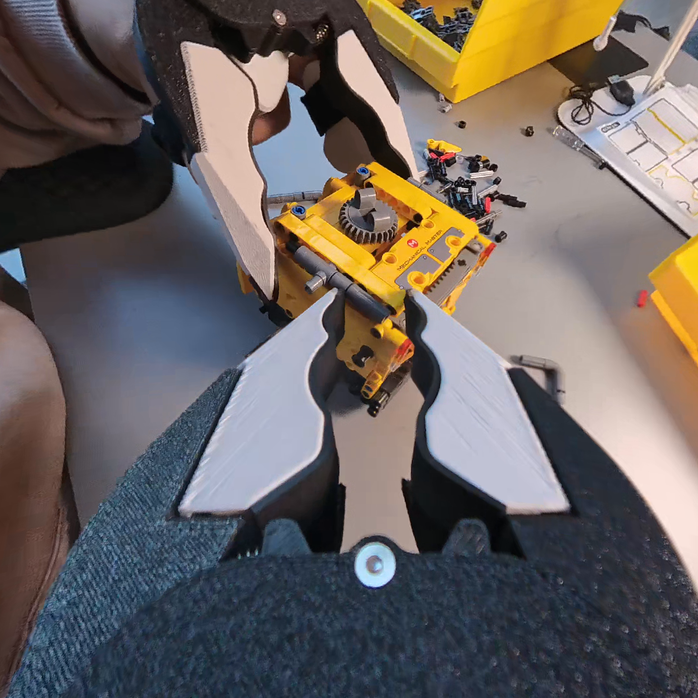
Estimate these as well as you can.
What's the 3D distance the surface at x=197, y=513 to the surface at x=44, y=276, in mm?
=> Around 324 mm
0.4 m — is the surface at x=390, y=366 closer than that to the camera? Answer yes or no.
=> Yes
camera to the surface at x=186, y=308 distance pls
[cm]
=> Around 28.6 cm
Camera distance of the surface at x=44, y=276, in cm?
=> Around 30.0 cm
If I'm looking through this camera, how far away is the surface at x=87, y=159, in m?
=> Around 0.320 m
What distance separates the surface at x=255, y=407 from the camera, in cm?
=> Around 8.5 cm
